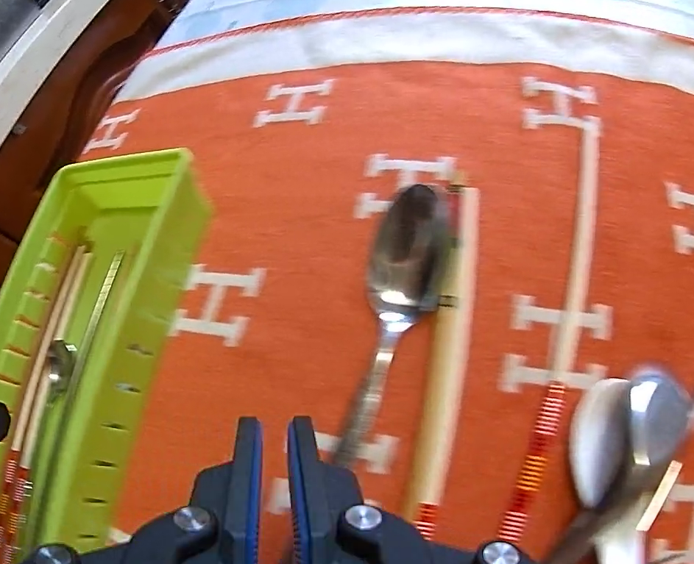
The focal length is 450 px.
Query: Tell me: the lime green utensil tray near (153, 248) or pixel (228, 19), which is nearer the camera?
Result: lime green utensil tray near (153, 248)
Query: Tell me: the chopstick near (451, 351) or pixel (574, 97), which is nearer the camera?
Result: chopstick near (451, 351)
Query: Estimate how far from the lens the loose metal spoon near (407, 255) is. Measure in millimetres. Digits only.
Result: 200
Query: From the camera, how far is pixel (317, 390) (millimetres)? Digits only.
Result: 201
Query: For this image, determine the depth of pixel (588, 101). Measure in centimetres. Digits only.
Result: 23.6
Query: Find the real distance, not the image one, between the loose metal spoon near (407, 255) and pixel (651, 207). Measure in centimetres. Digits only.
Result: 14.1
